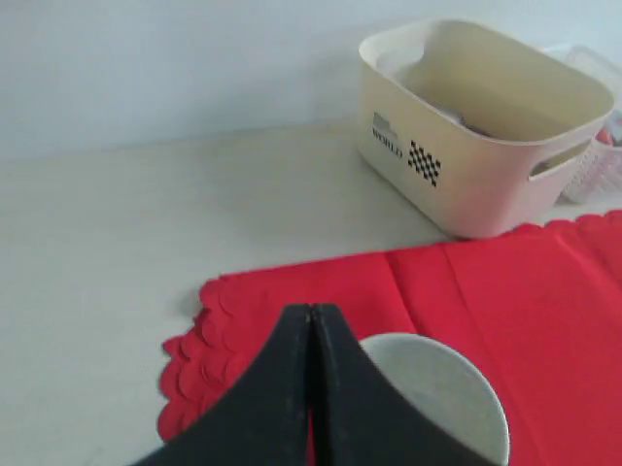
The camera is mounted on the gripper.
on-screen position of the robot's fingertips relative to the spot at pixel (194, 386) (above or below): above
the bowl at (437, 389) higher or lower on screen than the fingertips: lower
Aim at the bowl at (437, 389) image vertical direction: down
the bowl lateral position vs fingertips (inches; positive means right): 4.0
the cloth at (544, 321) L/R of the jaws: right
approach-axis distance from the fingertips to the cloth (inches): 10.9
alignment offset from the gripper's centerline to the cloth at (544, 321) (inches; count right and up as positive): [8.4, -7.0]
